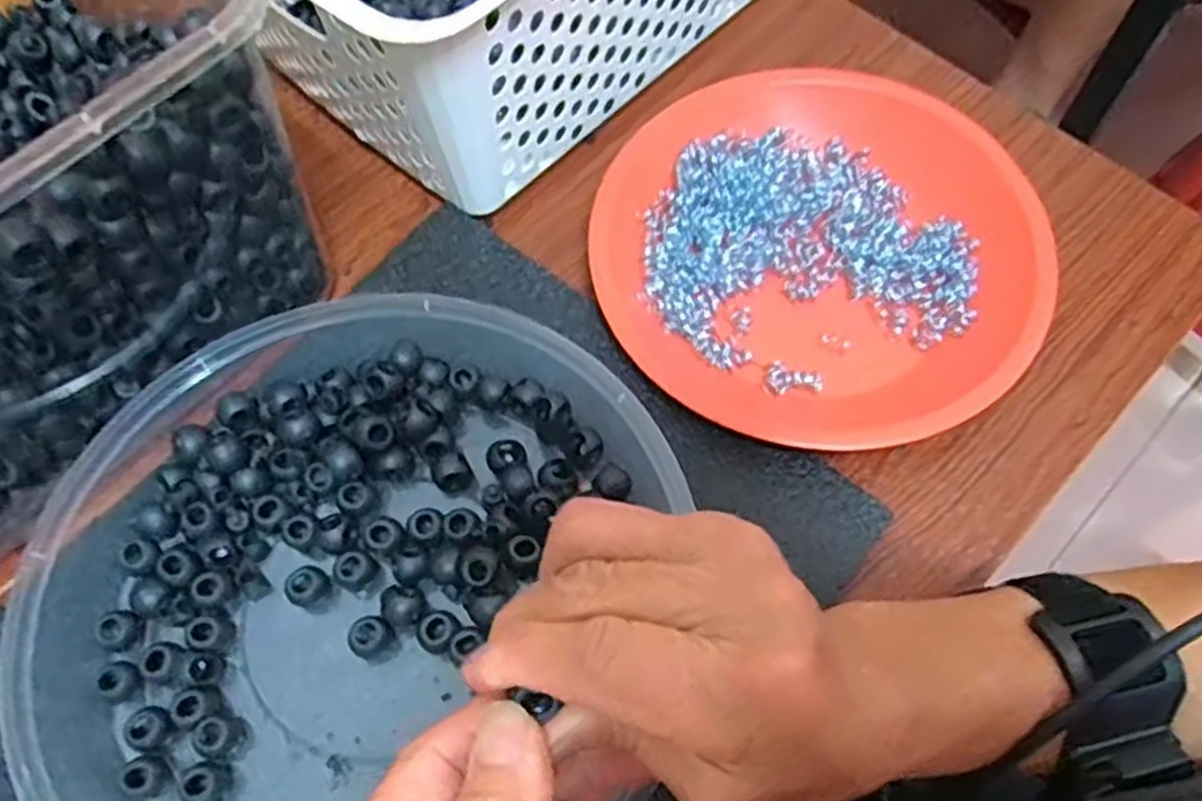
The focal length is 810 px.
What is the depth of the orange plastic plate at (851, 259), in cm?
36.2
